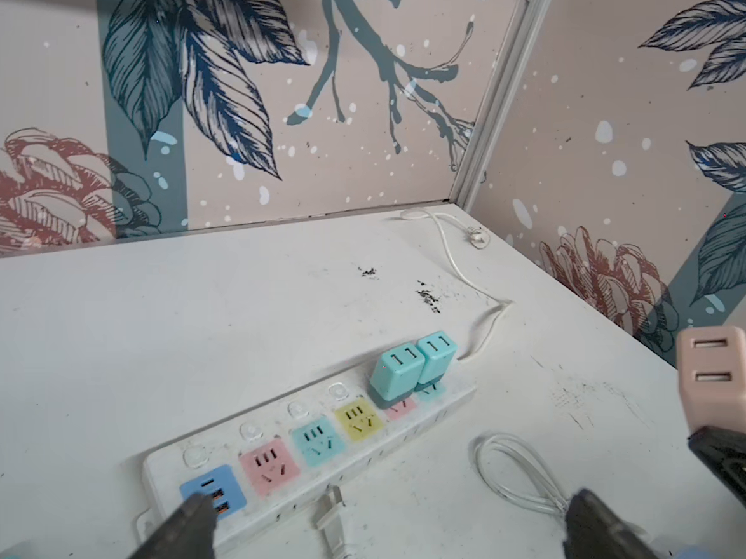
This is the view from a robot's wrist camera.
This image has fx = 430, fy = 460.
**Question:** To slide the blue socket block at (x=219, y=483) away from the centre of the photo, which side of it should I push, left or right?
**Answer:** right

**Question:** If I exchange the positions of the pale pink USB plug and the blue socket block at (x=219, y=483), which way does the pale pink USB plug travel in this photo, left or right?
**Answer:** left

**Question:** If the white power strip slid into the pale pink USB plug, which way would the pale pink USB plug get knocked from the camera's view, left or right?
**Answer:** right

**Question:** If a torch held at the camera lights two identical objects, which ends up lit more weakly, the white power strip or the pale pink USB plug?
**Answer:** the white power strip

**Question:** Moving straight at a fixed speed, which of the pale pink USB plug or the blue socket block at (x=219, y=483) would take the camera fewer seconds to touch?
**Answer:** the pale pink USB plug

